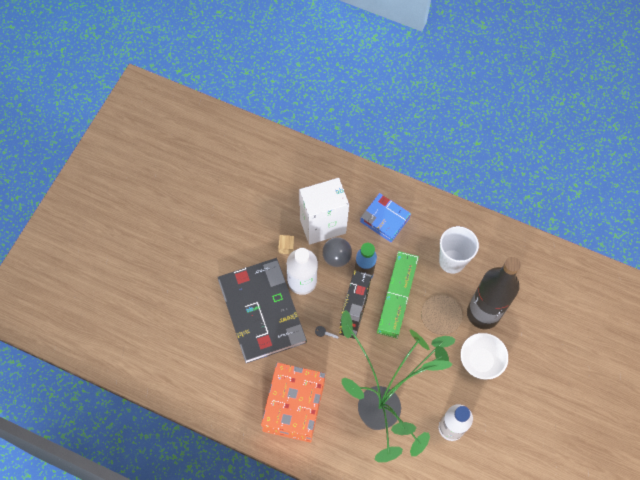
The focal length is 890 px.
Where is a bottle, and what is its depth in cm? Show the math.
Location: (455, 422)
Opposite edges: (445, 414), (465, 431)
Size in pixels = √((465 - 445)² + (431 - 414)²) = 26 px
Physical size ≈ 5.0 cm
Distance from the camera = focal length · physical size / size in pixels = 890 · 5.0 / 26 = 171.2 cm
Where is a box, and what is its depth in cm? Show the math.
Location: (293, 402)
Opposite edges: (285, 436), (301, 368)
Size in pixels = √((301 - 285)² + (436 - 368)²) = 70 px
Physical size ≈ 14.1 cm
Distance from the camera = focal length · physical size / size in pixels = 890 · 14.1 / 70 = 179.3 cm
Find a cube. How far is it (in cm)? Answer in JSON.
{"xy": [286, 244], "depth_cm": 198.6}
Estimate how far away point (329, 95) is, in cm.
317.8
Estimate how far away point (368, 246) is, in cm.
186.8
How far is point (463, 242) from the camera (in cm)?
197.3
